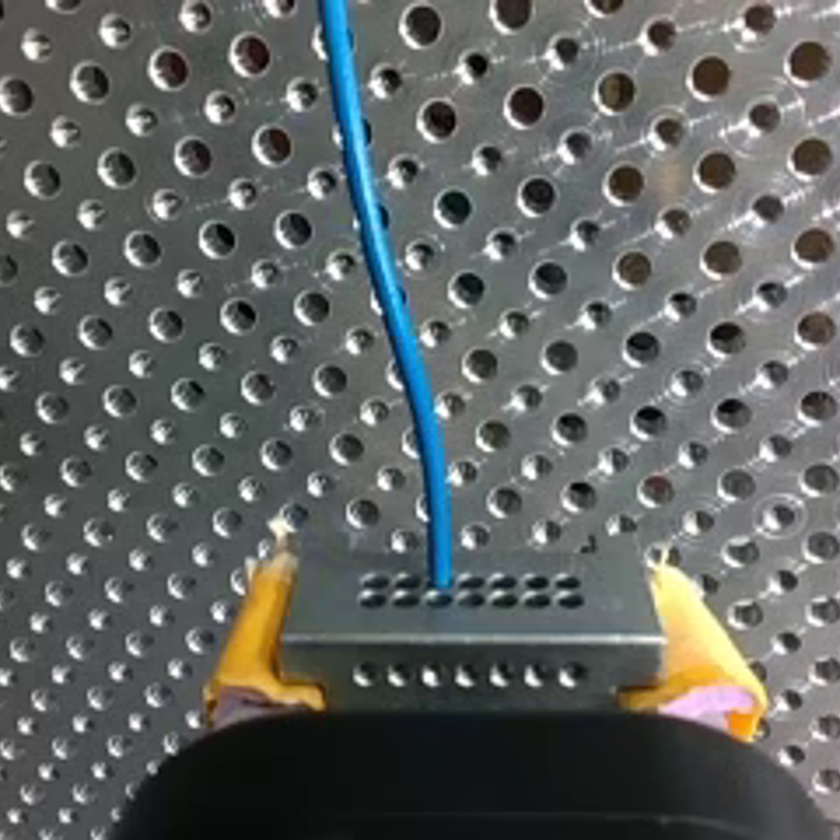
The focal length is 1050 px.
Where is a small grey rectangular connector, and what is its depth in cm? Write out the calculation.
Pixel: (537, 638)
Edges: (285, 627), (663, 638)
Apparent size = sqrt((663 - 285)**2 + (638 - 627)**2) = 378 px
True size ~ 4.3 cm
Distance = focal length * true size / apparent size = 1050 * 4.3 / 378 = 11.9 cm
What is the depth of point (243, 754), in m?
0.088
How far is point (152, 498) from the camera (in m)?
0.299
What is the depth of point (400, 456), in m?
0.280
